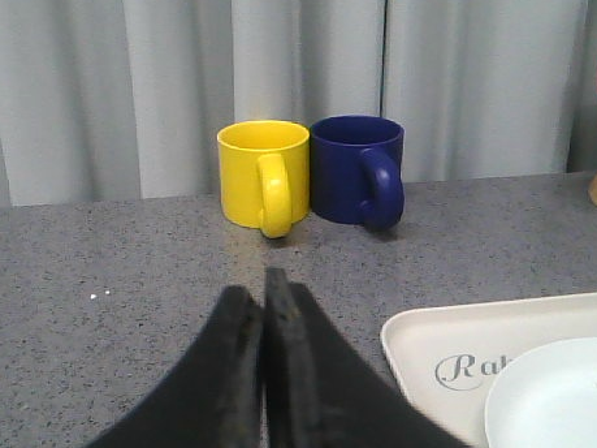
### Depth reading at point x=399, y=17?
Point x=399, y=17 sits about 24.0 in away.

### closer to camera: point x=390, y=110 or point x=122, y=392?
Going with point x=122, y=392.

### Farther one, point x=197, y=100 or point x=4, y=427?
Probably point x=197, y=100.

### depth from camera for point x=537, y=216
Around 24.3 in.

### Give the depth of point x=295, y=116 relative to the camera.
25.9 in, roughly.

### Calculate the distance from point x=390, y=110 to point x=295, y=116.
The distance is about 3.8 in.

